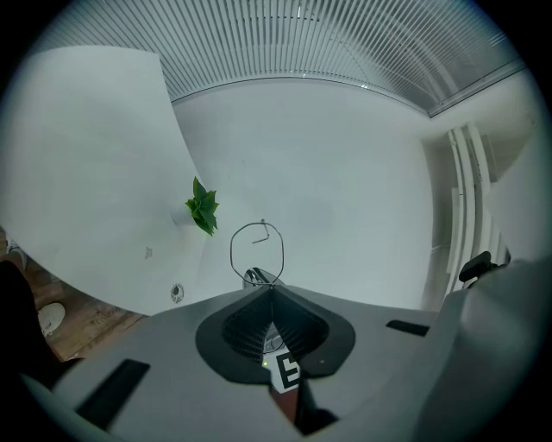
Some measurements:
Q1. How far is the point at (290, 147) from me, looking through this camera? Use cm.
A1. The z-distance from the camera to the point at (290, 147) is 65.4 centimetres.

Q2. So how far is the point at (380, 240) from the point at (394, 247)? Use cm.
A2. The point at (380, 240) and the point at (394, 247) sit about 14.6 centimetres from each other.

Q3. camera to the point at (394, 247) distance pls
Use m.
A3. From the lens, the point at (394, 247) is about 0.685 metres away.

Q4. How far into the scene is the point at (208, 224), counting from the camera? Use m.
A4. The point at (208, 224) has a depth from the camera of 0.381 metres.

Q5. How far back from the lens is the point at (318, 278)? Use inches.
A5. The point at (318, 278) sits 25.0 inches from the camera.

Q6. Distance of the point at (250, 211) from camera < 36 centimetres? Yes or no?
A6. no

